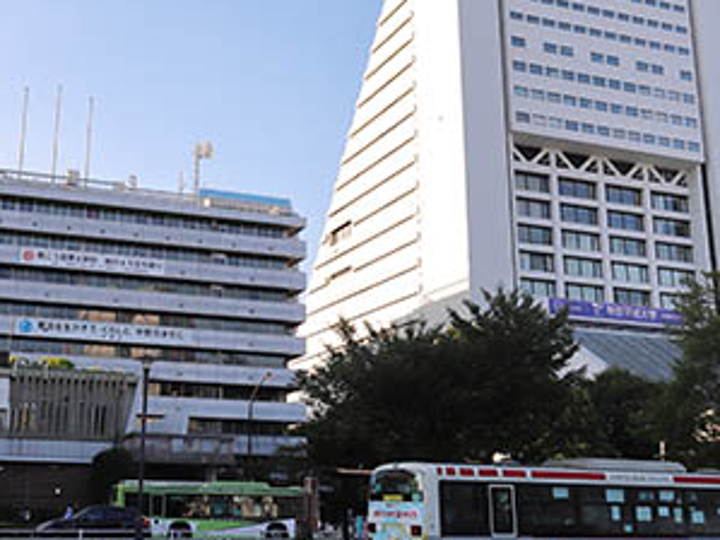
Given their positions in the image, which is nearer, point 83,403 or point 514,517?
point 514,517

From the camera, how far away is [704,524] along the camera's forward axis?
24.4m

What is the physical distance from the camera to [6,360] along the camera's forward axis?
230 ft

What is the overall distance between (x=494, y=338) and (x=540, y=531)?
50.4 feet

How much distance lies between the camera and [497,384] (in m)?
36.2

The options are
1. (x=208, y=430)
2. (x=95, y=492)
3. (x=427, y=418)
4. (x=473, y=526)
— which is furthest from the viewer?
(x=208, y=430)

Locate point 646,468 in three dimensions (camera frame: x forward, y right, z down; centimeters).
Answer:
(2446, 687, 481)

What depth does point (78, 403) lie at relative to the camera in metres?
66.1

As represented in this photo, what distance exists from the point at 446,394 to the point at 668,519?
12.7 metres

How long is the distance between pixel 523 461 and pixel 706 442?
664 centimetres

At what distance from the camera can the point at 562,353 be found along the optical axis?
128ft

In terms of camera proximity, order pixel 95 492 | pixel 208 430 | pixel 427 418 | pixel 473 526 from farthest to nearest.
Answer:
pixel 208 430 > pixel 95 492 > pixel 427 418 > pixel 473 526

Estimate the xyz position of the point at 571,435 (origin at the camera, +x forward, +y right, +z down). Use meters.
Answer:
(42.49, 8.89, 7.01)

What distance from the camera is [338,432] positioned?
3824cm

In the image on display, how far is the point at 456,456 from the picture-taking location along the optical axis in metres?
36.9

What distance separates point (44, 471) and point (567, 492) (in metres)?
49.7

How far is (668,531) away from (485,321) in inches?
592

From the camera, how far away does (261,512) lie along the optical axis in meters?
47.4

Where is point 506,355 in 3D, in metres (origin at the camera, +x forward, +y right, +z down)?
(36.81, 5.38, 3.18)

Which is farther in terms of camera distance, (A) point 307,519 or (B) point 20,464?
(B) point 20,464

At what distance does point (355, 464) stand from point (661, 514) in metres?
24.3

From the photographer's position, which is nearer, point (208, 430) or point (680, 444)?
point (680, 444)

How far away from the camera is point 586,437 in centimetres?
4788
